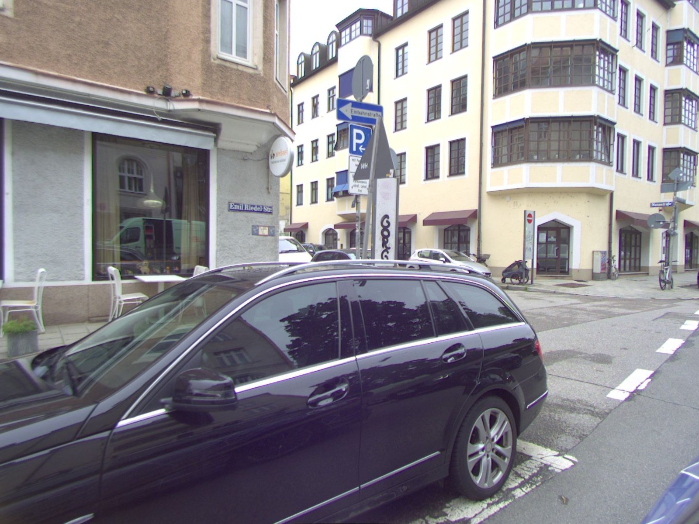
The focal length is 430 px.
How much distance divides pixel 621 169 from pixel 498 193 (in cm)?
622

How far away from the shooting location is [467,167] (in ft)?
73.2

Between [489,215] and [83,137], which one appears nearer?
[83,137]

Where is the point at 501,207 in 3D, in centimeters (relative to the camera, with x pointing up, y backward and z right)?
(251, -2075, 727)

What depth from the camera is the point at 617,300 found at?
13037 millimetres

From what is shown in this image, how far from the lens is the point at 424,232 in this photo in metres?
24.8

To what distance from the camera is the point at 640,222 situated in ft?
68.3

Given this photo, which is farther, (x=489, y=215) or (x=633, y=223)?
(x=633, y=223)

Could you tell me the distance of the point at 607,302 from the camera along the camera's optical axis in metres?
12.5

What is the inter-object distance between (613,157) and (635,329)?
14429mm

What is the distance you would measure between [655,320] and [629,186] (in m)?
15.2

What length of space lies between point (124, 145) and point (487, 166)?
17000 mm

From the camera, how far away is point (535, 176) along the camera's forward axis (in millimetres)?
19226

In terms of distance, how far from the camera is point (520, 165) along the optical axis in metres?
19.5

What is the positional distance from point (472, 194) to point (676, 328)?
14.4 metres

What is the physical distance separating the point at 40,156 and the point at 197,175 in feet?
9.07

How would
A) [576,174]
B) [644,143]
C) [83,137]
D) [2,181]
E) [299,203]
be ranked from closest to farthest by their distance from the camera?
[2,181], [83,137], [576,174], [644,143], [299,203]

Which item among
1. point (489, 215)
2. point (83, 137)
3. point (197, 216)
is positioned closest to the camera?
point (83, 137)

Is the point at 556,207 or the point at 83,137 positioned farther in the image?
the point at 556,207

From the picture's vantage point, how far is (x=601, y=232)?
66.0 ft

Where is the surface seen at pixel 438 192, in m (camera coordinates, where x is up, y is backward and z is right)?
(3.68, -23.88, 4.92)

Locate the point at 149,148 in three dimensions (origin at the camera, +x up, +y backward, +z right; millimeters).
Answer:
(2432, -9590, -4444)

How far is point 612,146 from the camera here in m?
20.0
